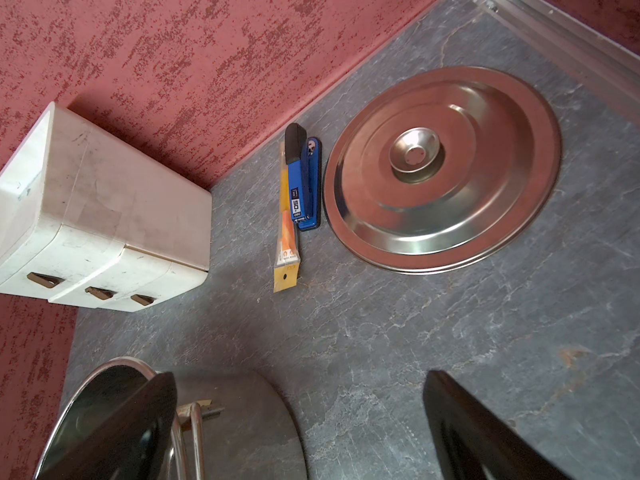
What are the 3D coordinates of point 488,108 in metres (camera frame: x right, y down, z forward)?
(0.187, -0.138, 0.319)

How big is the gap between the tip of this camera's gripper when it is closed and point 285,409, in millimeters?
277

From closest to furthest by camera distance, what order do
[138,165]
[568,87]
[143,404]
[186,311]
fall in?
[143,404] < [568,87] < [138,165] < [186,311]

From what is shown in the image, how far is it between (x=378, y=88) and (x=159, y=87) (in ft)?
1.16

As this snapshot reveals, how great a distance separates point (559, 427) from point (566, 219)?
0.531ft

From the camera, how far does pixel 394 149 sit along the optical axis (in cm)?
34.2

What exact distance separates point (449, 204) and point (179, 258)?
1.339ft

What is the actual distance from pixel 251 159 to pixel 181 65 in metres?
0.18

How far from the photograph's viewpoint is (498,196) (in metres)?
0.29

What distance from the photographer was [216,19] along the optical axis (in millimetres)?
371

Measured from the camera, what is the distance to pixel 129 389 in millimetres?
313

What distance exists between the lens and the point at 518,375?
0.819ft

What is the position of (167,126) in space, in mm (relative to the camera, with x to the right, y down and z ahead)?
(-284, -196, 469)

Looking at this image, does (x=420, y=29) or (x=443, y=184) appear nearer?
(x=443, y=184)

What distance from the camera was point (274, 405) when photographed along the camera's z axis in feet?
1.05

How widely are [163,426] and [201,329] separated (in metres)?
0.41

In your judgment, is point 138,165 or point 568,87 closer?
point 568,87

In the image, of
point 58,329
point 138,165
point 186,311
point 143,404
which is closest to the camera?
point 143,404

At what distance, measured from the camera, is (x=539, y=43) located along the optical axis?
0.33 m

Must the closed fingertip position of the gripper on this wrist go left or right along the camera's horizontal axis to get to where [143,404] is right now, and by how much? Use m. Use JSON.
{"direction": "left", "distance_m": 0.043}

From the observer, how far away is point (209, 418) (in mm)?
230

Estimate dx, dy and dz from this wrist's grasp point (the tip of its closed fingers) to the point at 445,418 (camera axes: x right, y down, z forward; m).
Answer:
(0.046, 0.002, -0.008)

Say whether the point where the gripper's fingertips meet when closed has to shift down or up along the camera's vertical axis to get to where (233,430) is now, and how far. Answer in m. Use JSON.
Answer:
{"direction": "down", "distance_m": 0.115}

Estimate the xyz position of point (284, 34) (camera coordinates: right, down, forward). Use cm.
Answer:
(-5.7, -30.3, 41.5)

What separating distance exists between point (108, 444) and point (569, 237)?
0.34 metres

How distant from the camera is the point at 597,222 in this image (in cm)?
25.6

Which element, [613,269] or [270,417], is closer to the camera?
[613,269]
